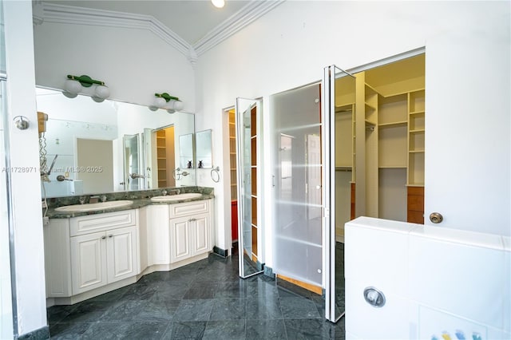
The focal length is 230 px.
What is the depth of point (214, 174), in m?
3.361
